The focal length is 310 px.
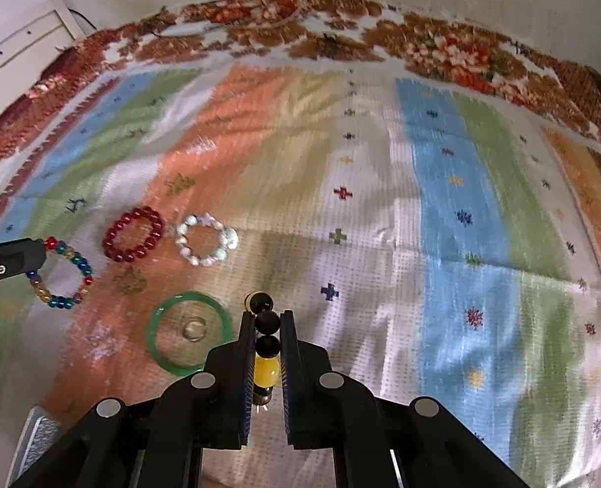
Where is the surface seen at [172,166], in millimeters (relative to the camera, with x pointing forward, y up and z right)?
(360, 101, -162)

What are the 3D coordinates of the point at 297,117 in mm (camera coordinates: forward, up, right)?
(419, 183, -2)

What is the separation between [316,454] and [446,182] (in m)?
0.321

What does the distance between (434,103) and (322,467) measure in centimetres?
54.8

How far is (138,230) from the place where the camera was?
0.990ft

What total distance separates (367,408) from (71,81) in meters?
0.964

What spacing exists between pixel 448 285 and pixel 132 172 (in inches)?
15.56

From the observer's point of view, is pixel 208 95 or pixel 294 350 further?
pixel 208 95

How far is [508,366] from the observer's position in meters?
0.218

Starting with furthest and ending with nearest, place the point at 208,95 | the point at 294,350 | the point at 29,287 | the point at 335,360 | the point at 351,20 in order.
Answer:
the point at 351,20, the point at 208,95, the point at 29,287, the point at 335,360, the point at 294,350

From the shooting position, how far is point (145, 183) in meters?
0.344

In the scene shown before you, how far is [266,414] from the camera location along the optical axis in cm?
20.2

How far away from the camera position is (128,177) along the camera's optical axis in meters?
0.349

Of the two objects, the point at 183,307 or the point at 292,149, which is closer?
the point at 183,307

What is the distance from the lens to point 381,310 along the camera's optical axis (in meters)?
0.251

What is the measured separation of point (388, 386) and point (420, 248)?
13.5cm

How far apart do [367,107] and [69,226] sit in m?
0.456

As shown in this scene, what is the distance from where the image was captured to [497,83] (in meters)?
0.539

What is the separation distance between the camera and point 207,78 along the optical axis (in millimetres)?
500

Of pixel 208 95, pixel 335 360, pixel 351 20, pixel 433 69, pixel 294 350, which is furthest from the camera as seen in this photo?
pixel 351 20

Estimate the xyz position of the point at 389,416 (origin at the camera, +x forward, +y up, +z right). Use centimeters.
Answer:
(6.5, -4.2, 2.3)

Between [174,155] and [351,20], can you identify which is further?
[351,20]

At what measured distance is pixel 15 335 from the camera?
0.687ft
